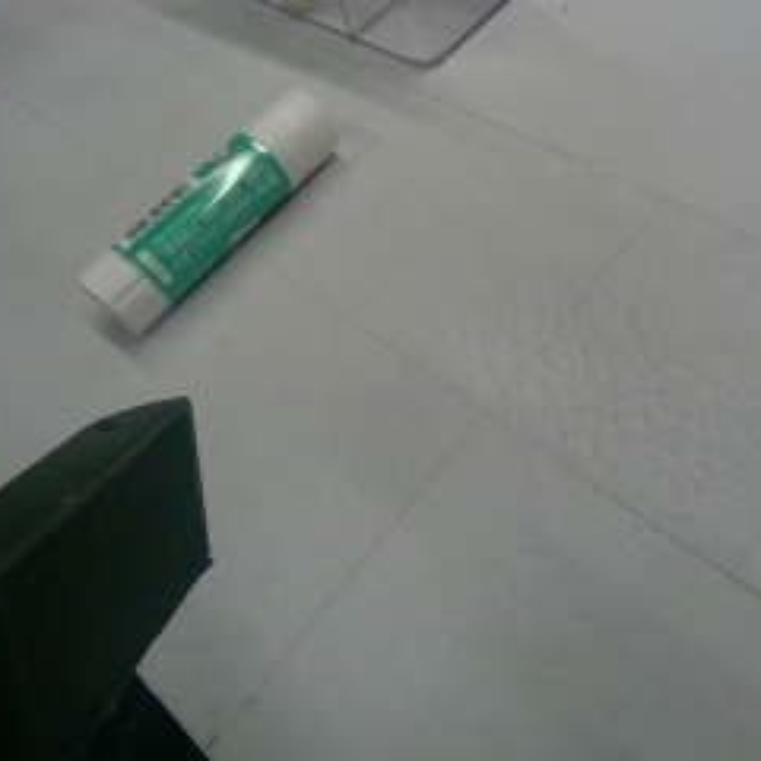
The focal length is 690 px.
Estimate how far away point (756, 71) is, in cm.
24.2
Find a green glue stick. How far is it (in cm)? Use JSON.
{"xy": [182, 239], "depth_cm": 21.5}
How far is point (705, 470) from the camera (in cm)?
17.7
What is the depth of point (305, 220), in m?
0.239
